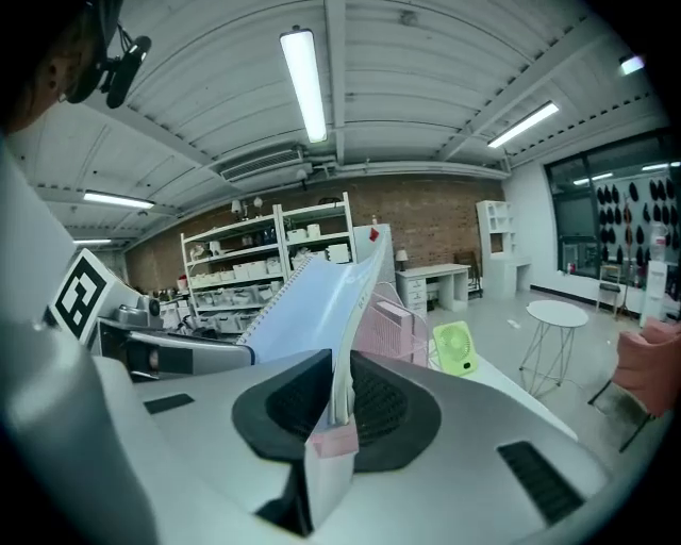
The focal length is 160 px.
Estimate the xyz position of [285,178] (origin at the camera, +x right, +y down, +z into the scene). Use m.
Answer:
(-0.890, -1.583, 2.401)

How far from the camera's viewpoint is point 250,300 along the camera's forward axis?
2.31 metres

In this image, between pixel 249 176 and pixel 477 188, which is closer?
pixel 249 176

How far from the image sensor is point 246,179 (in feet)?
7.02

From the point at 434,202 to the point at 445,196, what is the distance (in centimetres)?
30.0

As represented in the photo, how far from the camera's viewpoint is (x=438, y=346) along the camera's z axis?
1.424 ft

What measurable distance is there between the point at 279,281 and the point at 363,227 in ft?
4.87

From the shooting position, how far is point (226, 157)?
1653mm

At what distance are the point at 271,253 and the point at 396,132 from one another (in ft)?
9.35

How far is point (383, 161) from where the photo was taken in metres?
2.70

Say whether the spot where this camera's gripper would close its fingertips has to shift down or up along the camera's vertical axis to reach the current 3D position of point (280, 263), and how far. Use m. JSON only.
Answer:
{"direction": "up", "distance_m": 0.187}

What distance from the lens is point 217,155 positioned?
5.637 feet

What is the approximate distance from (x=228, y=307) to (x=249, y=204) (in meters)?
1.87

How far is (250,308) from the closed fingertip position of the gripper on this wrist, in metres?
2.76

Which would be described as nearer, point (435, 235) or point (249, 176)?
point (249, 176)

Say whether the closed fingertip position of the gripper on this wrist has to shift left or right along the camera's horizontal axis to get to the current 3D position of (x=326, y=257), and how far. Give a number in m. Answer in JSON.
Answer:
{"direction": "left", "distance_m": 0.175}

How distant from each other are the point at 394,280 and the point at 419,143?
2.42 m

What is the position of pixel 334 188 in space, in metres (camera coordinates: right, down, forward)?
(-0.074, -1.515, 2.716)

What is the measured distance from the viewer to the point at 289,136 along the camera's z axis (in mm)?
1737

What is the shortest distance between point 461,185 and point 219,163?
443.1 centimetres

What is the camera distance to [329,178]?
2.52m

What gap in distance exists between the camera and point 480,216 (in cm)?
252.6

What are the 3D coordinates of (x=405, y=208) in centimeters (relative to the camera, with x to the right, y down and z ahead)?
(124.0, -118.7, 271.7)

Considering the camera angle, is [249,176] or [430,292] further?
[430,292]

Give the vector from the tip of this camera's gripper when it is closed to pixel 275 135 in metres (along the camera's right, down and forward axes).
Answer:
(-0.852, -1.901, 1.588)
